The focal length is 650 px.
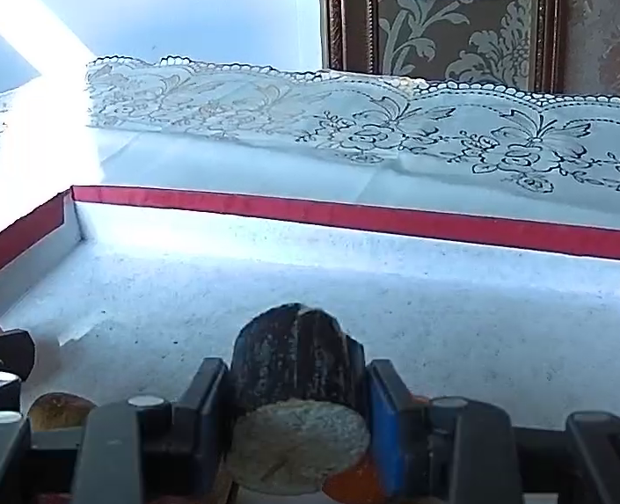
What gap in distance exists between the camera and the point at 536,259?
11.75 inches

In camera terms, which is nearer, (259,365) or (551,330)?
(259,365)

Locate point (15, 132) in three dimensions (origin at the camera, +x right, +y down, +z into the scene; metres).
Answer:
(-0.266, -0.106, 0.543)

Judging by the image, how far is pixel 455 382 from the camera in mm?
251

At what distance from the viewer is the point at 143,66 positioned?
731 millimetres

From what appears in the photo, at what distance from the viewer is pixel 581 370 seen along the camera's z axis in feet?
0.823

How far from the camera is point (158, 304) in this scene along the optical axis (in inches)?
12.10

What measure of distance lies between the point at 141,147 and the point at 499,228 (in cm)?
29.8

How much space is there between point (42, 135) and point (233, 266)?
0.302m

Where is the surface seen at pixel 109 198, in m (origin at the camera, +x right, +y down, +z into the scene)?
(-0.109, -0.029, 0.344)

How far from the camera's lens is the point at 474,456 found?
0.080 m

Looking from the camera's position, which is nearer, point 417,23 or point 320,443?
point 320,443

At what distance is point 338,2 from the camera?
0.851 meters

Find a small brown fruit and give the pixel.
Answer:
[57,410]

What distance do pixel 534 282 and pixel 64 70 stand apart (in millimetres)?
646

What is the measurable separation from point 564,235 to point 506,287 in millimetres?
37

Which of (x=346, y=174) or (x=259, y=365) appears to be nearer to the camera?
(x=259, y=365)

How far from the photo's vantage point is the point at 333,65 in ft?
2.894
